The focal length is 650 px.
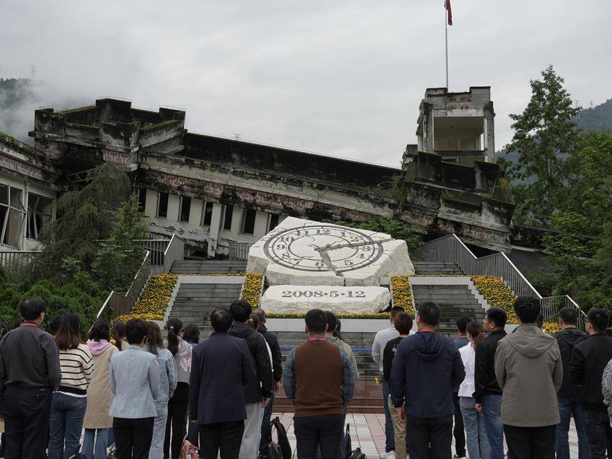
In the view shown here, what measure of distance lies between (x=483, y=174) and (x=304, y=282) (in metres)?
10.2

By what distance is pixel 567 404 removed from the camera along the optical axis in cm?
650

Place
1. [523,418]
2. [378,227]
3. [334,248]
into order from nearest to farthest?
[523,418] → [334,248] → [378,227]

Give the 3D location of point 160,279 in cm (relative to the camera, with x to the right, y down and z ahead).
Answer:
(-402, 139, 1803)

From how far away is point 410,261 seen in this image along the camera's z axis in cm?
1880

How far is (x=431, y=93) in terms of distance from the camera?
29.8 metres

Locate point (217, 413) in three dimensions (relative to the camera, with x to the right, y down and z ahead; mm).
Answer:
(-711, 1480, 5241)

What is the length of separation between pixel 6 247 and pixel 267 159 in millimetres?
11050

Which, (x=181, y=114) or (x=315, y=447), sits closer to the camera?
(x=315, y=447)

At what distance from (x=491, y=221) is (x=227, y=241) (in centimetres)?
942

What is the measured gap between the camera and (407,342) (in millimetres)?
5413

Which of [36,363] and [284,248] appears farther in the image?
[284,248]

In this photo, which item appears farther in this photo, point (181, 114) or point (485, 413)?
point (181, 114)

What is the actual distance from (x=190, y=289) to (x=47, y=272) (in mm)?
3770

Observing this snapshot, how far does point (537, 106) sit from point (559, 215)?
472 inches

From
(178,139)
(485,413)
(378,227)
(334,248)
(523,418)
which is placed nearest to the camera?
(523,418)

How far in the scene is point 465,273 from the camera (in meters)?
19.7

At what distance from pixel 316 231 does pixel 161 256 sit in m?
4.77

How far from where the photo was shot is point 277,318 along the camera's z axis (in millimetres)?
15077

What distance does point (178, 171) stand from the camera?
78.9 feet

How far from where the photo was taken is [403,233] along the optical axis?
2221 centimetres

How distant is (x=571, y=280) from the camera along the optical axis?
17.1 m

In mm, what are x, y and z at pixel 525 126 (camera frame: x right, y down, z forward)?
(10574, -4950, 31850)
